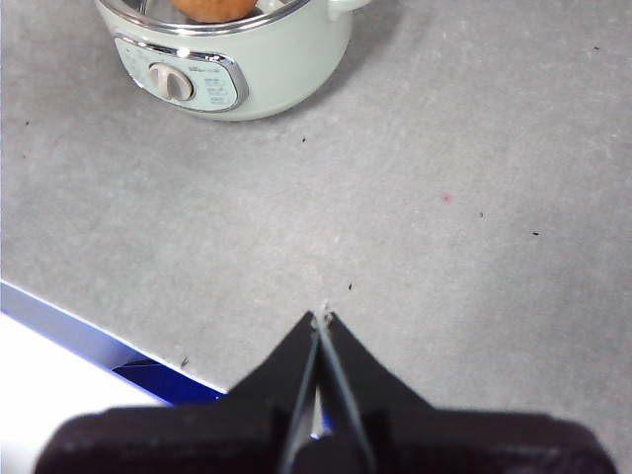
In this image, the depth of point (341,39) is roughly 0.442 m.
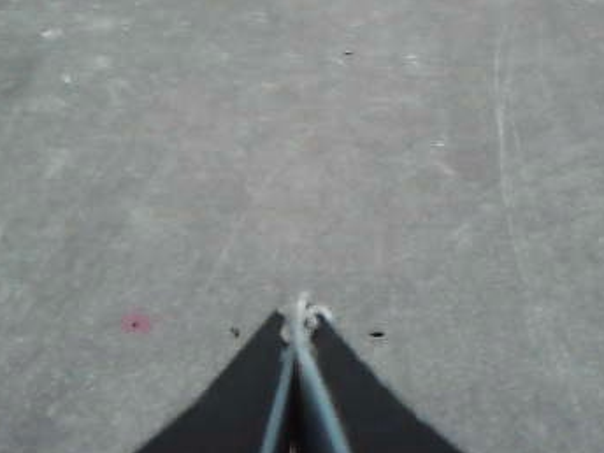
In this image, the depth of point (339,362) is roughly 0.108 m.
